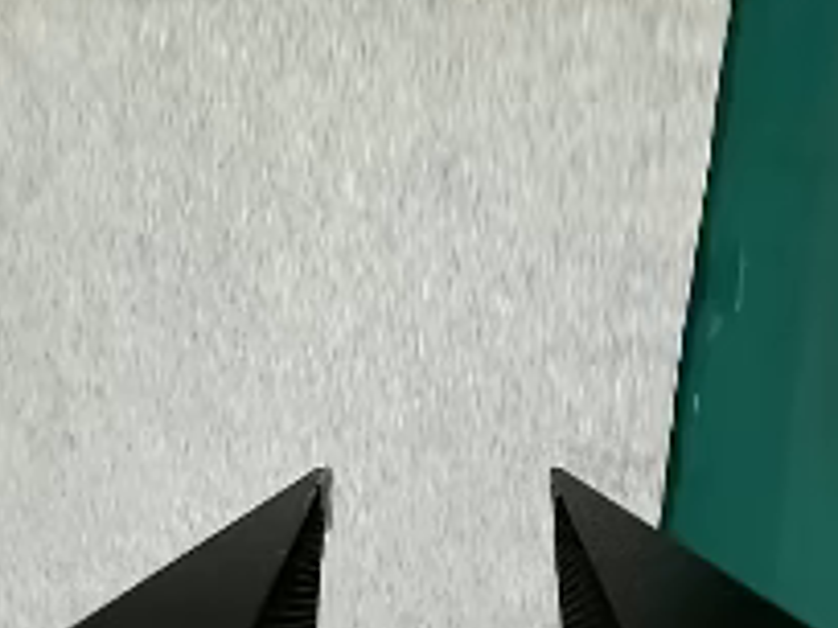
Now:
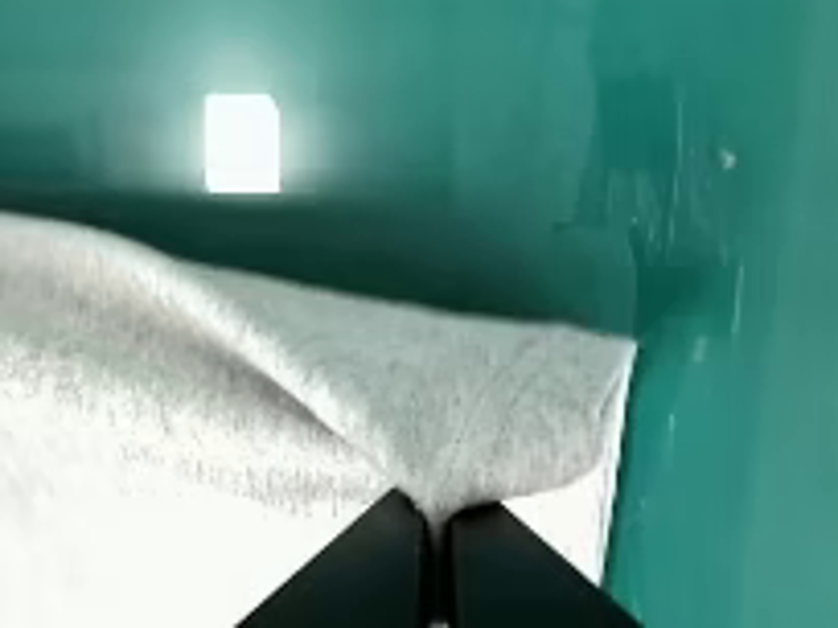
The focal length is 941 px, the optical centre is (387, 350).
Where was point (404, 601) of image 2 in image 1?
on the gripper
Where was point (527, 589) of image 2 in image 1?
on the gripper
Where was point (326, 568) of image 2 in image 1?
on the gripper
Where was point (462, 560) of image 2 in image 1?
on the gripper
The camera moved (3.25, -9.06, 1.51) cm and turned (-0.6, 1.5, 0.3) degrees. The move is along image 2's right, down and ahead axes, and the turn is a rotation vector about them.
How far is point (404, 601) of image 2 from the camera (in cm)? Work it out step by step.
In image 1: it moves with the camera, so can't triangulate
Depth by eye ≈ 11.7 cm
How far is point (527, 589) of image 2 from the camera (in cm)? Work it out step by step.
In image 1: it moves with the camera, so can't triangulate
Depth by eye ≈ 11.8 cm
